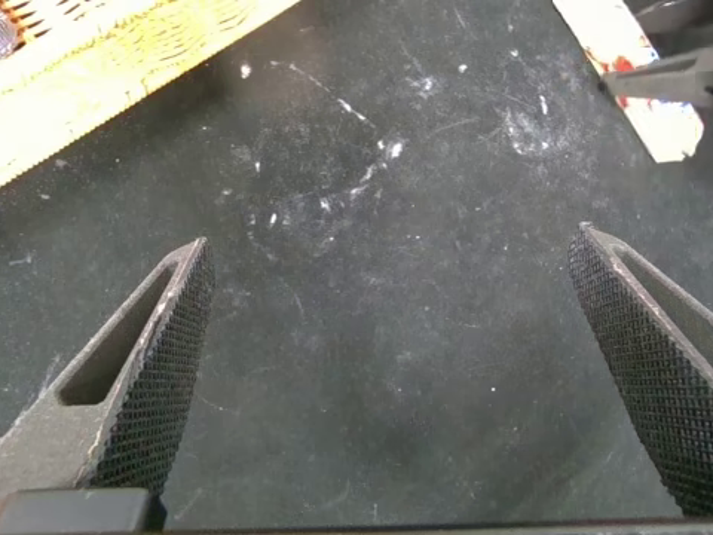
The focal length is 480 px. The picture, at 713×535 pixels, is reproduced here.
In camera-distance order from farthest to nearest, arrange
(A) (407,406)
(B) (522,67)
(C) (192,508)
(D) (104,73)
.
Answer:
(B) (522,67)
(A) (407,406)
(C) (192,508)
(D) (104,73)

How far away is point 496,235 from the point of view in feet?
0.906

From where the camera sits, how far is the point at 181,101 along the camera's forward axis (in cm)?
24.5

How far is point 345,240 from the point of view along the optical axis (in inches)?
10.09

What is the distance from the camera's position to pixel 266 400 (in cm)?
23.9

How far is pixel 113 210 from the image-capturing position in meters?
0.232

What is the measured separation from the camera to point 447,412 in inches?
10.15

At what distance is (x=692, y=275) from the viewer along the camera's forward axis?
302mm

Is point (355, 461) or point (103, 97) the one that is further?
point (355, 461)

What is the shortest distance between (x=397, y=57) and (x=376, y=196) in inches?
3.30

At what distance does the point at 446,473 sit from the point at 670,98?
24.9 centimetres

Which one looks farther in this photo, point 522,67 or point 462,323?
point 522,67

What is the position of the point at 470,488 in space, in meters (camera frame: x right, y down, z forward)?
(0.061, 0.118, 0.256)

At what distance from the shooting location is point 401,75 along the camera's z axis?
0.898 ft

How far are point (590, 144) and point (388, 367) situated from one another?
0.612 ft

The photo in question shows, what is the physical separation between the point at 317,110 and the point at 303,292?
9.9 centimetres

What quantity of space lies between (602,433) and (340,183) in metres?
0.207

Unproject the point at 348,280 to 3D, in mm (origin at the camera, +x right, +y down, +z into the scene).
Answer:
(-4, 7, 254)

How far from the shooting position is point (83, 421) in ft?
0.218

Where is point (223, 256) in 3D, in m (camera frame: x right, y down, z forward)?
(-0.067, -0.006, 0.242)

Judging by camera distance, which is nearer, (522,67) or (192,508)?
(192,508)

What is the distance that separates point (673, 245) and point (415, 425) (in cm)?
20.1

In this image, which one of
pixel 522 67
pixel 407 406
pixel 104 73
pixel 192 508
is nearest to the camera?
pixel 104 73
